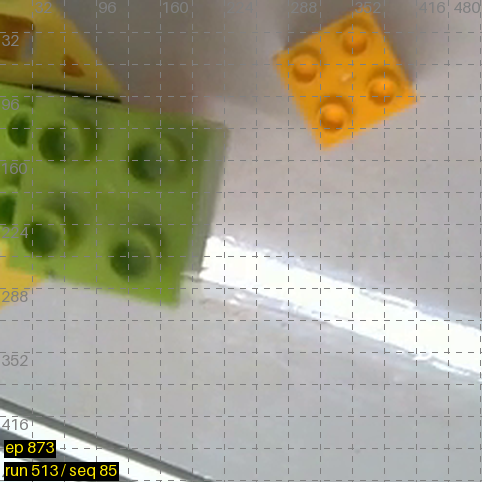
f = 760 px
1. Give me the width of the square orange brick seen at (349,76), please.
Approx. 31mm
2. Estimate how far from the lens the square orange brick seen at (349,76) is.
Approx. 218mm
